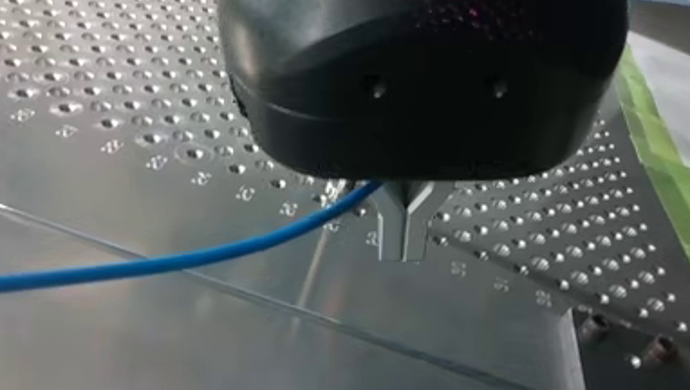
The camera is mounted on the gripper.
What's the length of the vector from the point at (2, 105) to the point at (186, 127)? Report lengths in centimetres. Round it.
About 8 cm
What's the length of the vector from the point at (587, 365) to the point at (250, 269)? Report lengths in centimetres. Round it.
About 14 cm
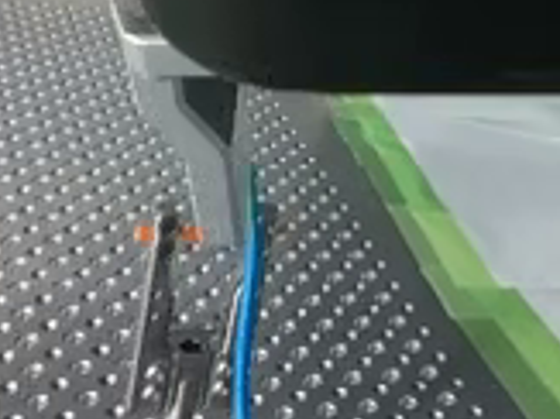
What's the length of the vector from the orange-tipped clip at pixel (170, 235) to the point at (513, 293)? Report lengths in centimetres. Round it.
About 35 cm
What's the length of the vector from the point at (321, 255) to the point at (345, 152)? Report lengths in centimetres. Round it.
About 13 cm
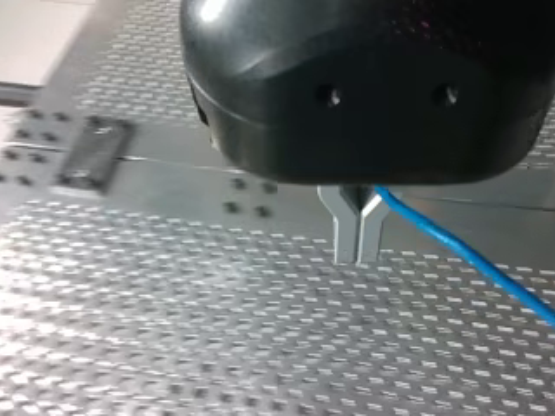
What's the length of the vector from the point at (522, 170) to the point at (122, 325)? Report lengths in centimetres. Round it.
About 40 cm
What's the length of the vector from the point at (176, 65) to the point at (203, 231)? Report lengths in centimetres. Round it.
About 25 cm
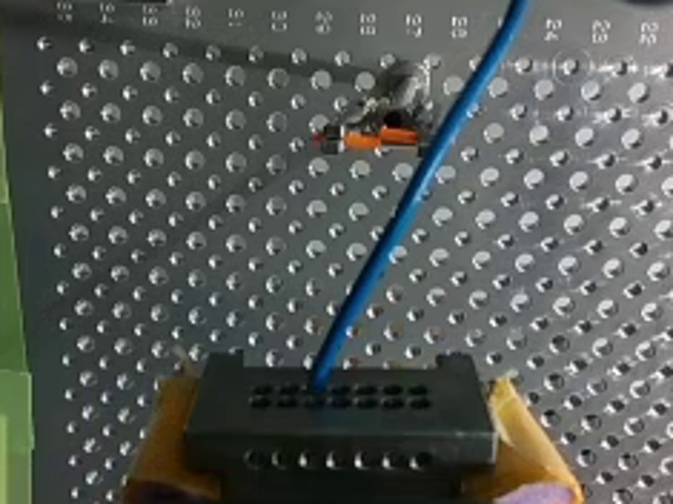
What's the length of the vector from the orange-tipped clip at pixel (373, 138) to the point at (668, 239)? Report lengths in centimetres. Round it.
About 22 cm
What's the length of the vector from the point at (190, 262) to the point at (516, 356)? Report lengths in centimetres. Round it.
About 17 cm
